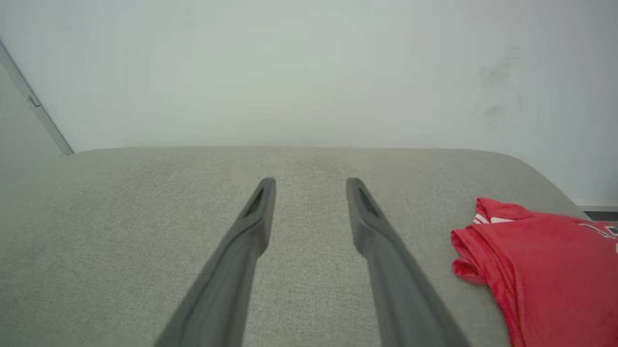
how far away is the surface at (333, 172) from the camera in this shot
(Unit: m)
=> 0.407 meters
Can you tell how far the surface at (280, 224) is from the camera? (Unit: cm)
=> 30.6 centimeters
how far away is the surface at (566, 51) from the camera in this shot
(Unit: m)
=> 0.485 meters
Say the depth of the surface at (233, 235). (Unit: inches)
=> 3.2 inches
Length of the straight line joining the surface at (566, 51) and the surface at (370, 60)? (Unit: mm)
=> 430 millimeters
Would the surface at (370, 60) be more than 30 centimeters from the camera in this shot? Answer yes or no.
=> Yes
